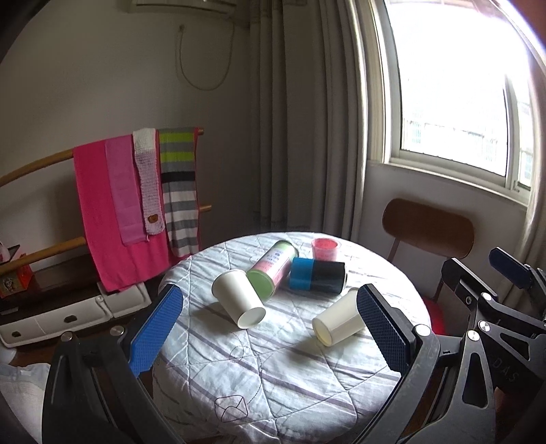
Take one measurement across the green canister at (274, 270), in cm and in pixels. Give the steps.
Physical span ≈ 5.9 cm
Edge pixels: (262, 257), (282, 278)
Span in pixels = √((282 − 262)² + (278 − 257)²) = 29 px
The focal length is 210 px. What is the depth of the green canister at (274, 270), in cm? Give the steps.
Distance = focal length × physical span ÷ span in pixels = 210 × 5.9 ÷ 29 = 42.7 cm
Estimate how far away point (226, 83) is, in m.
1.345
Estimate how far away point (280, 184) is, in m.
1.350
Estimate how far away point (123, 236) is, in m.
0.923
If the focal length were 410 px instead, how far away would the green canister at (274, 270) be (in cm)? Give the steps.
Distance = focal length × physical span ÷ span in pixels = 410 × 5.9 ÷ 29 = 83.4 cm
